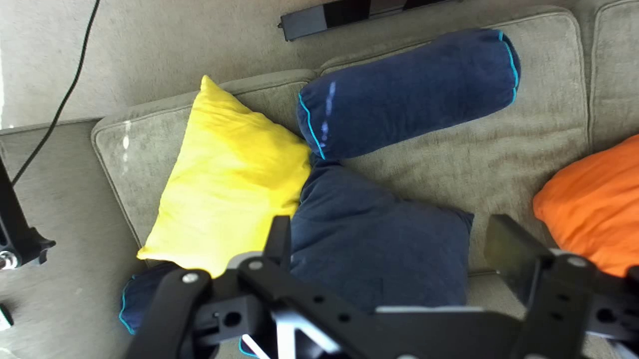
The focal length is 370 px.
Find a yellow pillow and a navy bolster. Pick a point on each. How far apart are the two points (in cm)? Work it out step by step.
Yellow pillow: at (234, 185), depth ≈ 73.5 cm
Navy bolster: at (409, 92), depth ≈ 67.0 cm
Gap across the image ≈ 37.6 cm
Depth gap = 73.5 - 67.0 = 6.5 cm
Straight-line distance = √(gap across the image² + depth gap²) = √(37.6² + 6.5²) = 38.2 cm
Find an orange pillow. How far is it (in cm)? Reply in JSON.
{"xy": [599, 204], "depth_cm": 71.2}
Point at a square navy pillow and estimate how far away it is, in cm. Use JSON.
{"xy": [384, 239], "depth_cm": 67.8}
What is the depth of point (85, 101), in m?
1.352
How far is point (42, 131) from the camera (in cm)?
81.6
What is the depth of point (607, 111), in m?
0.795
